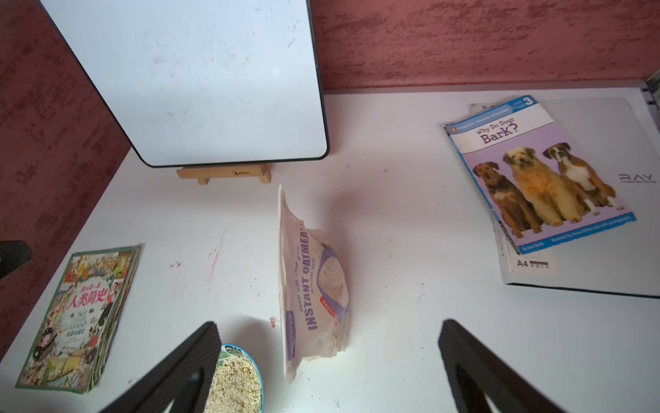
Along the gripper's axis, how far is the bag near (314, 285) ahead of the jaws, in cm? Roughly 11.3 centimeters.
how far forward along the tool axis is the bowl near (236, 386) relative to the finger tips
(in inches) The bowl near (236, 386): 4.5 inches.
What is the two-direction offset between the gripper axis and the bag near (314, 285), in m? The in-plane displacement from the gripper axis to the bag near (314, 285) amounts to 0.014 meters to the left and 0.088 meters down.
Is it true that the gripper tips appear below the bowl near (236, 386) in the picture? No.
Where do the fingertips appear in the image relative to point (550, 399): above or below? The fingertips appear above point (550, 399) in the image.
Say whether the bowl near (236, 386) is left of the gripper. Yes.
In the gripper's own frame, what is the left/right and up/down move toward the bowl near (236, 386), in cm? Move the gripper 12.4 centimeters to the left and 26.1 centimeters down.
